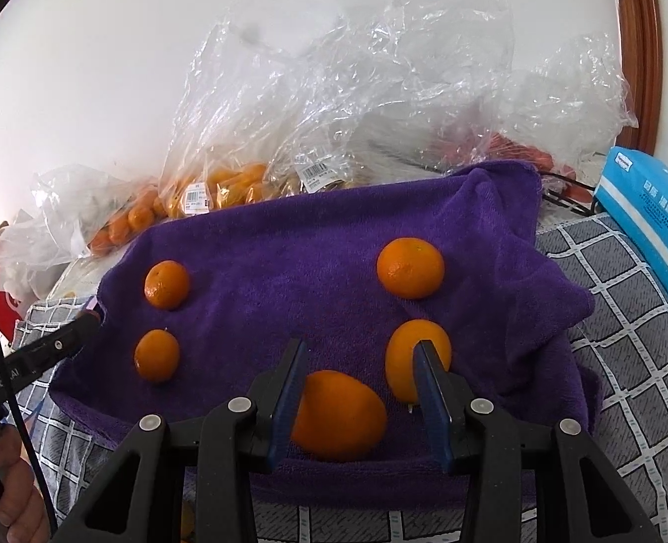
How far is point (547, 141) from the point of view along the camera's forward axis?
250 mm

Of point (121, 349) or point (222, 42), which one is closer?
point (121, 349)

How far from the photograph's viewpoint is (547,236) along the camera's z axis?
0.633ft

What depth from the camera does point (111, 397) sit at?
170 millimetres

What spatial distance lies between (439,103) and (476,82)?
36mm

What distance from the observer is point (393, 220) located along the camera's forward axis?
23.8 cm

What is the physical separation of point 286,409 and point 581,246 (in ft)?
0.735

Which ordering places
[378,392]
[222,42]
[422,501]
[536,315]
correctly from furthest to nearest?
[222,42] → [378,392] → [536,315] → [422,501]

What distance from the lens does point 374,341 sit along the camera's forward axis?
167 mm

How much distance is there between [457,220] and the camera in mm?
209

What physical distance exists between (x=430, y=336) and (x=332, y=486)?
0.078m

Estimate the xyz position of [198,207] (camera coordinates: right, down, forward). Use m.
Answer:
(-0.160, -0.074, 0.330)

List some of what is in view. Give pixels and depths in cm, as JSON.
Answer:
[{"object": "orange", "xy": [339, 416], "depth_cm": 10.3}]

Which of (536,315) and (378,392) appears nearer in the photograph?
(536,315)

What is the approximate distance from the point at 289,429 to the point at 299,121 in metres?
0.289

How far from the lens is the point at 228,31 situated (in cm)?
21.4

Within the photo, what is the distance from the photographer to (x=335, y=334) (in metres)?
0.177

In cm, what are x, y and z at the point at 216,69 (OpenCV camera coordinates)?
(-13.2, -21.5, 26.1)
